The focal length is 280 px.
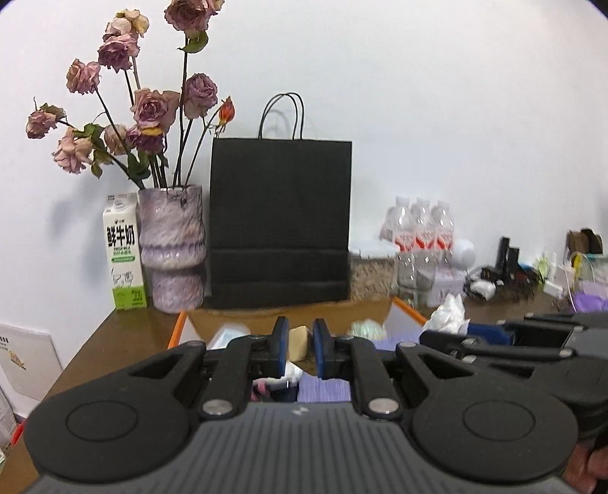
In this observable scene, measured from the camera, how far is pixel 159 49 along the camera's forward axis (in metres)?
0.460

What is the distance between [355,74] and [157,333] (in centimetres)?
67.3

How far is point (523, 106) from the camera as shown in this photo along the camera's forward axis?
61.8 cm

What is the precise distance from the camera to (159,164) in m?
0.431

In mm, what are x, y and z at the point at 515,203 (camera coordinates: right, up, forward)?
(678, 163, 701)

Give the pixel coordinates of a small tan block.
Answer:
(298, 344)

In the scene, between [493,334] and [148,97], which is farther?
[148,97]

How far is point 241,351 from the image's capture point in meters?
0.089

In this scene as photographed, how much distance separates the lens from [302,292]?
21.02 inches

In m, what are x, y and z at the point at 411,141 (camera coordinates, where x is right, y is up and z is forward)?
(0.264, 0.272, 0.609)

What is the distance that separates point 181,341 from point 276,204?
0.937 ft

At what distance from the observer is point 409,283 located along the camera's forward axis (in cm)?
56.3

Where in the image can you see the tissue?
(450, 315)

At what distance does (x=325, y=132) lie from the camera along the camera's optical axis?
577 millimetres

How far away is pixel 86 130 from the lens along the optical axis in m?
0.353

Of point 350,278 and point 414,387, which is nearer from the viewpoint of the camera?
point 414,387

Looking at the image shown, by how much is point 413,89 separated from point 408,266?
43.5cm

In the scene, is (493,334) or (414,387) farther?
(493,334)

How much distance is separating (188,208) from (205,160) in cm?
13.8
